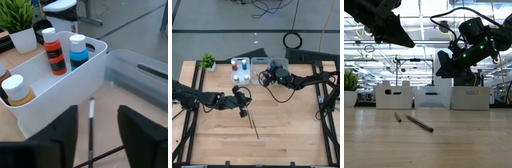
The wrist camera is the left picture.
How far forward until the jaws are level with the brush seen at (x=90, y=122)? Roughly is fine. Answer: 0.10 m
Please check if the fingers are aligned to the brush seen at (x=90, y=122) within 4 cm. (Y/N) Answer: N
